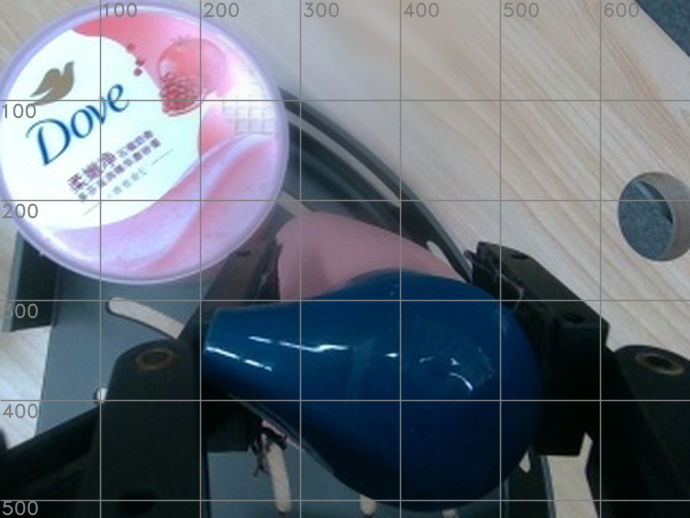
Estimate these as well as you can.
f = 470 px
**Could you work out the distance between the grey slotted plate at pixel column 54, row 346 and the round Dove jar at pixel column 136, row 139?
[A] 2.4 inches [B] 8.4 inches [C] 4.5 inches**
C

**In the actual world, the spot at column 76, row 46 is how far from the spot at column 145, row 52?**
0.9 inches.

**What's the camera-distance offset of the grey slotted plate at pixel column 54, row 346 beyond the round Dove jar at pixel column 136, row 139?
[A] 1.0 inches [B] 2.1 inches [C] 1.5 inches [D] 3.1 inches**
B

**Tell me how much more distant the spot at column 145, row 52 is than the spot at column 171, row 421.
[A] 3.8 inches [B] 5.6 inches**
A

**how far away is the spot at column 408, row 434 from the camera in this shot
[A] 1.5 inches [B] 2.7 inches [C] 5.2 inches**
B

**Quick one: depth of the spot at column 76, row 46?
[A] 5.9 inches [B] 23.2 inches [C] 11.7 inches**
A

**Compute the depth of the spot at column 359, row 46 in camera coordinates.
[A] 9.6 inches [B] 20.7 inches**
A

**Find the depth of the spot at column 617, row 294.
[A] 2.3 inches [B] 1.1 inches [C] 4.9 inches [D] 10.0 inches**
D

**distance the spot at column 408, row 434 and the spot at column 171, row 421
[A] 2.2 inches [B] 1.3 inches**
B

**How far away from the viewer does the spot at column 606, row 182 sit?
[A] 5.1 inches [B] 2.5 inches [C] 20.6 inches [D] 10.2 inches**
D

